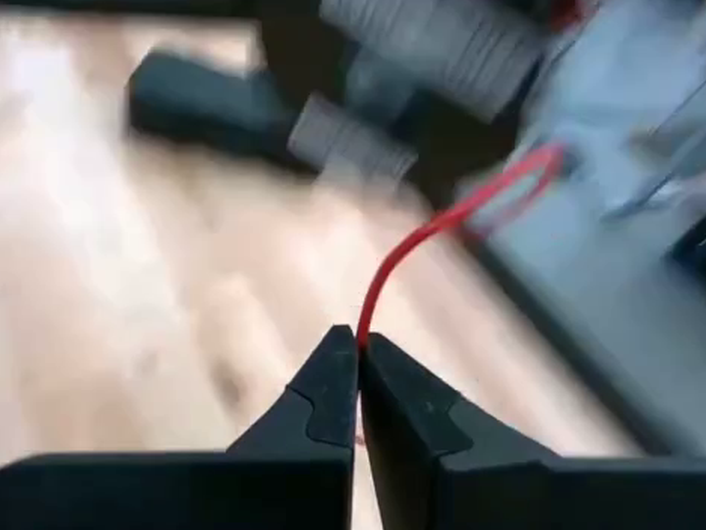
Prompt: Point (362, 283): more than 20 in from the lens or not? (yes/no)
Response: No

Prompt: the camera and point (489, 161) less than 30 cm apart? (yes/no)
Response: Yes

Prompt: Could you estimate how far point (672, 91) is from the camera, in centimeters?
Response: The depth is 396.0 cm.

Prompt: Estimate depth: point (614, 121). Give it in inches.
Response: Estimated at 127.7 in.

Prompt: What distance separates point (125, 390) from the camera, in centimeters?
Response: Looks like 23.3 cm.

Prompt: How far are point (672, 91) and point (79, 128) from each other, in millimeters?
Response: They're about 4653 mm apart.

